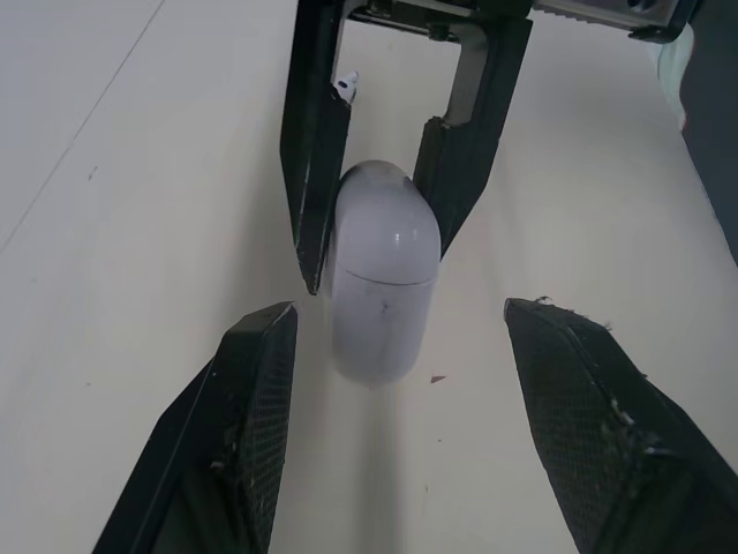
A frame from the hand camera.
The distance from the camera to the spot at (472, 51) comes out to 4.4 inches.
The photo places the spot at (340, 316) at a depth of 3.7 inches.
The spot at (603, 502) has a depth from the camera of 2.5 inches.
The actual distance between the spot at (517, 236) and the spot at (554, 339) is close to 6.9 inches.
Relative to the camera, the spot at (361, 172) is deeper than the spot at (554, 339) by 1.1 inches.
